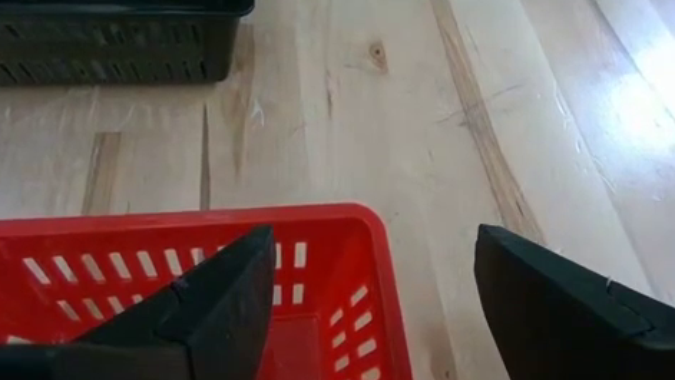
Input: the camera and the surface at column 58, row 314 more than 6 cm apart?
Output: Yes
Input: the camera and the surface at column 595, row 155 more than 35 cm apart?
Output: No
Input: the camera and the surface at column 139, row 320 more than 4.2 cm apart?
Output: Yes
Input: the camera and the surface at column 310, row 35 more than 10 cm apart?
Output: Yes
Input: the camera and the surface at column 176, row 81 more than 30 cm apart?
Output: No
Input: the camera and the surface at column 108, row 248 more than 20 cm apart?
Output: No
